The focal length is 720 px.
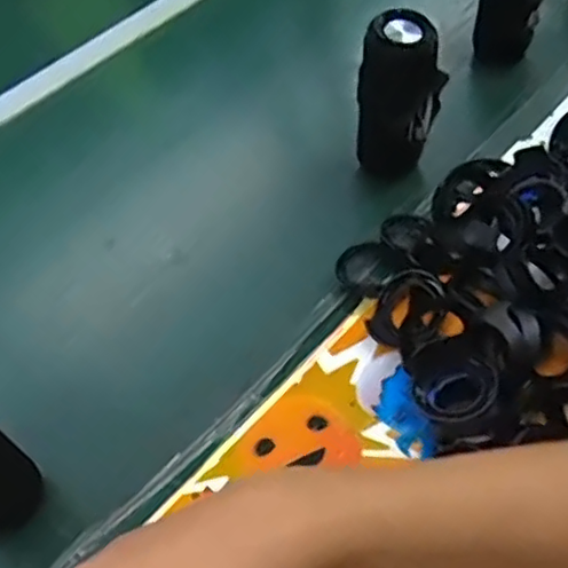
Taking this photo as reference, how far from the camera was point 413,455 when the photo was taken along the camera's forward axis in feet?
1.711

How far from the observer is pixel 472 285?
60.9 cm

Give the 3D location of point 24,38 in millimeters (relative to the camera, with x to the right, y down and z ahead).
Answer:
(-469, -438, 1345)

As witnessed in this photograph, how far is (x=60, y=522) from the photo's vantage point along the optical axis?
52.8cm

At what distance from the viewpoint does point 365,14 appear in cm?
128.6

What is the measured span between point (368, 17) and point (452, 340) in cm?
87.7

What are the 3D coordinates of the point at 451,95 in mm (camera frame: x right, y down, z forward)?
(209, -230, 924)

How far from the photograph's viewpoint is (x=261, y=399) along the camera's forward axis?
57.0cm

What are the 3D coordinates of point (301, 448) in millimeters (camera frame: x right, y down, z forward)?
(13, 125, 534)

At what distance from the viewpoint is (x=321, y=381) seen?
0.575 meters

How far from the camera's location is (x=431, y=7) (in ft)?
3.538

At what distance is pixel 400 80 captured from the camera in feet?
2.210

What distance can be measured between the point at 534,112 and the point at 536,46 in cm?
7.4

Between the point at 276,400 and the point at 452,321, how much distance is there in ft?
0.499

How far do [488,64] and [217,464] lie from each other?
2.012ft

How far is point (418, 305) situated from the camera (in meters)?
0.586
